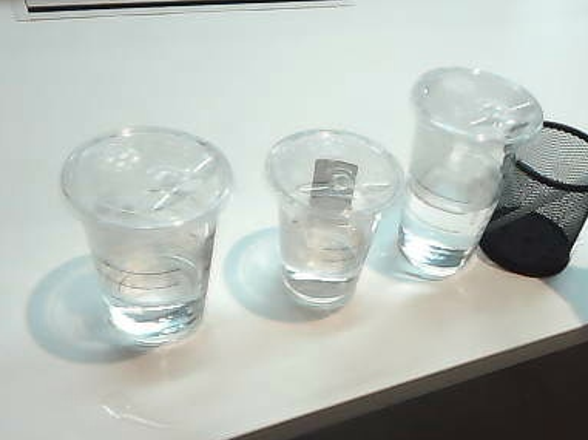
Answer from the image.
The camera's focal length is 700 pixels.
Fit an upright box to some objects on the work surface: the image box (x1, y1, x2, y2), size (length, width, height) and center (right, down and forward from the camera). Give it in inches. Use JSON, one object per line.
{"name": "clear plastic cup", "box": [62, 127, 231, 346], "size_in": [3.6, 3.0, 5.0], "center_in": [-3.6, 0.8, 18.6]}
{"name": "clear plastic cup", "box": [267, 130, 403, 309], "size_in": [3.6, 2.9, 4.4], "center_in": [1.0, 0.2, 20.2]}

